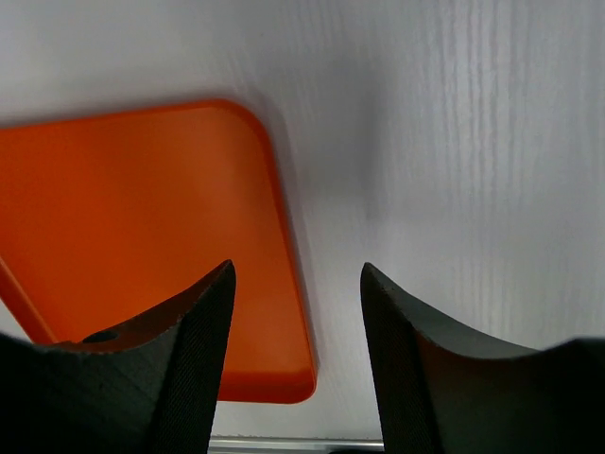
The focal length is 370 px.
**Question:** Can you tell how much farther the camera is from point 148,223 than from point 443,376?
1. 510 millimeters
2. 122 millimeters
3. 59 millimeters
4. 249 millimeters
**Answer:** 2

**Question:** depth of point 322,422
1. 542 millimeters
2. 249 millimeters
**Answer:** 2

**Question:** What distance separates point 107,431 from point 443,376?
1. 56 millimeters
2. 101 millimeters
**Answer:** 1

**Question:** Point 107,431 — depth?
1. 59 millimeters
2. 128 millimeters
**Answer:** 1

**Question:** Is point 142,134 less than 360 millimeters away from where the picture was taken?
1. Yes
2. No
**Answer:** 1

